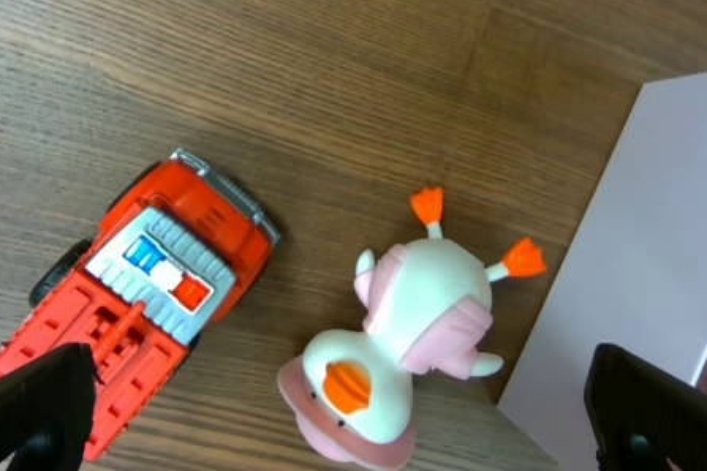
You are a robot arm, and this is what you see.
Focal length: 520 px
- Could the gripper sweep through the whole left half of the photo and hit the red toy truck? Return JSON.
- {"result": "yes"}
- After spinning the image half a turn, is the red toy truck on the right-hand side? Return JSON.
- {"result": "yes"}
